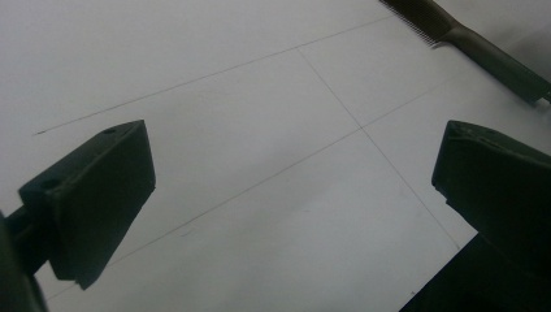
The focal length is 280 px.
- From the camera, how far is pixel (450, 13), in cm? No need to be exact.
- About 32 centimeters.
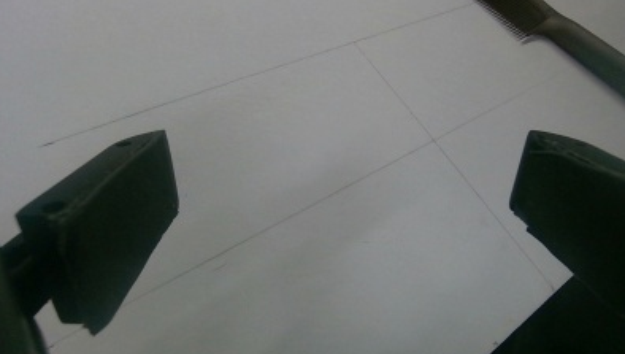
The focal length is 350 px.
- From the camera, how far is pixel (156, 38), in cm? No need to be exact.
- About 22 centimeters.
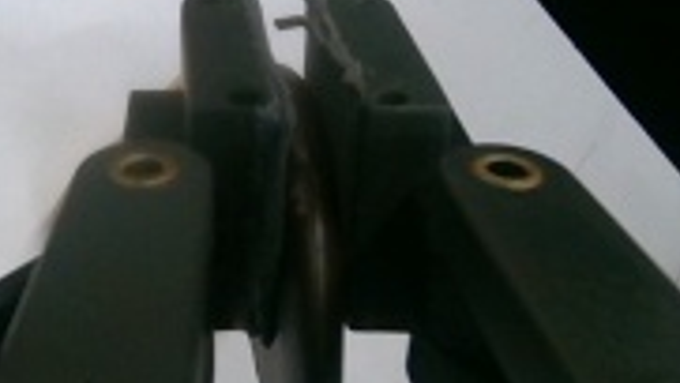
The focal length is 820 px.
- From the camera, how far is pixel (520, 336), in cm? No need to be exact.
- About 7 centimeters.
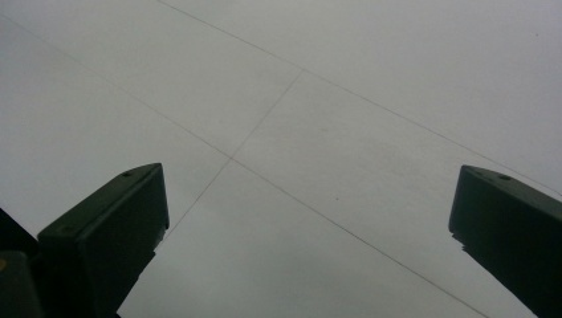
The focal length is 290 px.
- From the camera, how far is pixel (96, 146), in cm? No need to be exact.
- About 20 centimeters.
